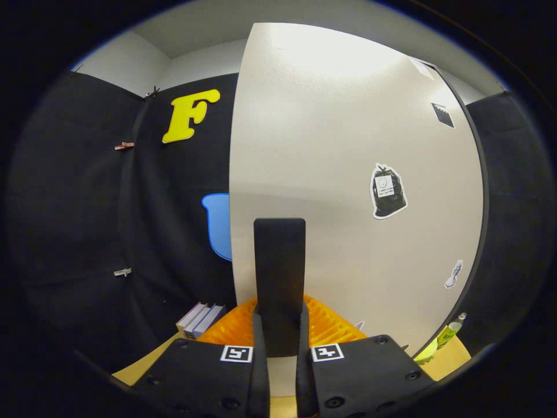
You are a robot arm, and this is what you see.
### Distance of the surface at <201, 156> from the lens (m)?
0.730 m

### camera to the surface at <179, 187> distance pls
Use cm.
73.3 cm

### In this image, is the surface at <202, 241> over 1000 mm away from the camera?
no

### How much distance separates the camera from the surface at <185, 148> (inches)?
28.9 in

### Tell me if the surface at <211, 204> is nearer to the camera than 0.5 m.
no

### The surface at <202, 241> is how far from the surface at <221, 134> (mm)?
513 mm

